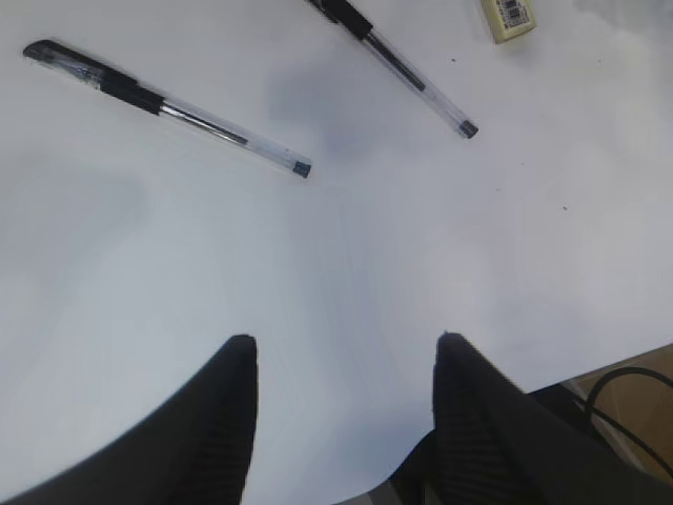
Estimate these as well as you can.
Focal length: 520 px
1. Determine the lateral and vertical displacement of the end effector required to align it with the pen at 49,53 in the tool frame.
left: 14.5 cm and up: 6.4 cm
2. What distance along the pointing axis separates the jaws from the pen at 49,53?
17.0 cm
